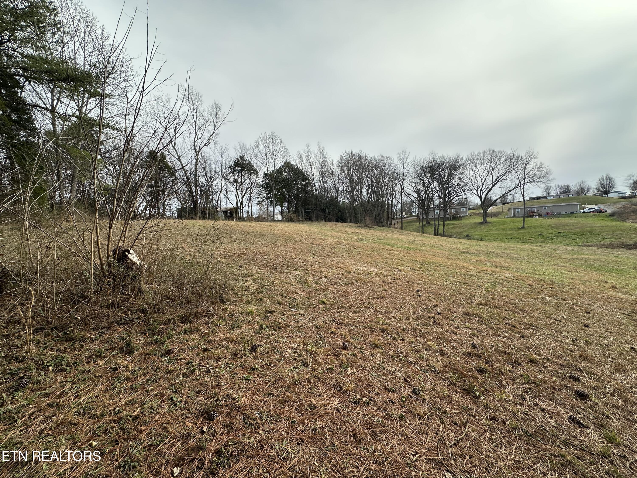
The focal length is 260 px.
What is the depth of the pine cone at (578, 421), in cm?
207.2
